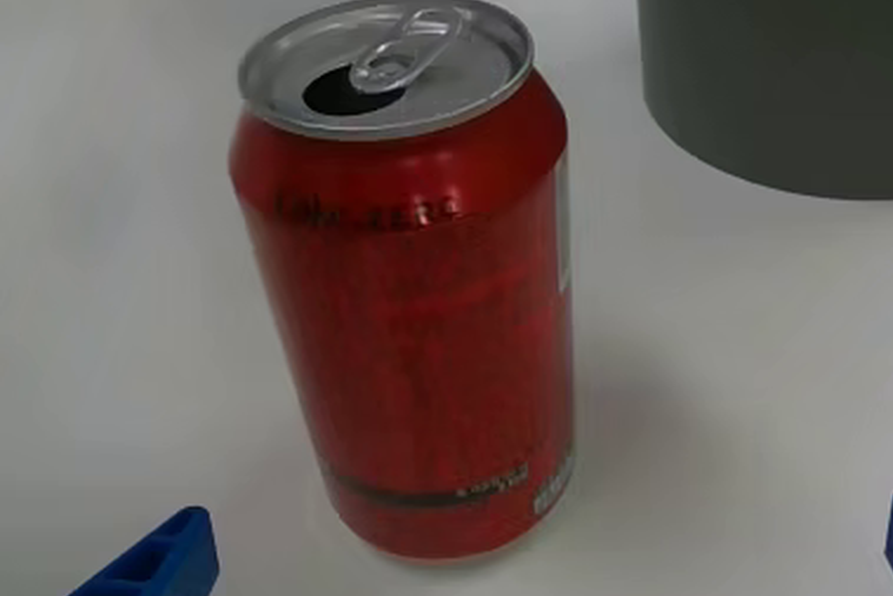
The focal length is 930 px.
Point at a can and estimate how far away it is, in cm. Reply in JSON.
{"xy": [406, 215], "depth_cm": 16.8}
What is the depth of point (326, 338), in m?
0.19
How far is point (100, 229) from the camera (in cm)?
34.5
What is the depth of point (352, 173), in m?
0.17
